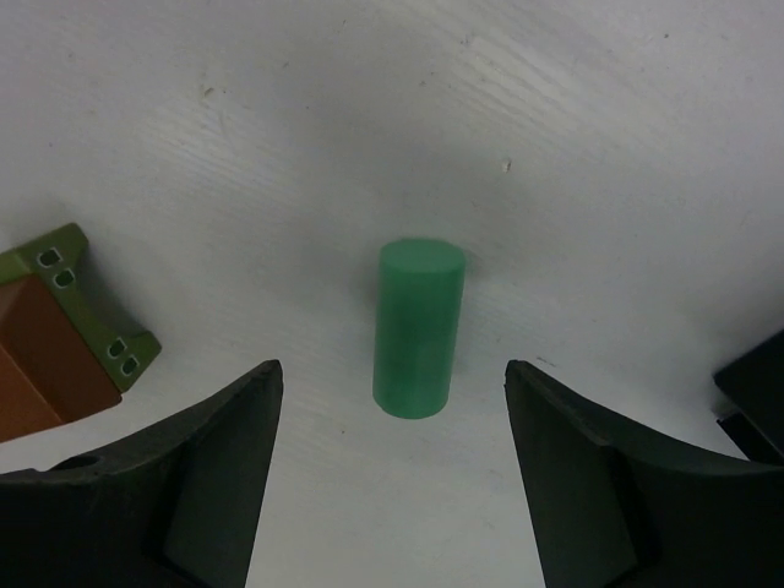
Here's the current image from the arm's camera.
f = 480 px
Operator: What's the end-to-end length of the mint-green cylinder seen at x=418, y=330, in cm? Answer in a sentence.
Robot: That's around 6.3 centimeters.
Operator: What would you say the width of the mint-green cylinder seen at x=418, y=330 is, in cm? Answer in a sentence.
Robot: It's about 2.7 centimeters across.
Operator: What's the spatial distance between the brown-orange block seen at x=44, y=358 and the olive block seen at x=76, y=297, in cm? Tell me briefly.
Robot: Looks like 2.4 centimeters.
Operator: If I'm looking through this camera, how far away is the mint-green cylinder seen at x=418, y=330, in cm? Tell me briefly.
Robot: Depth: 15.4 centimeters.
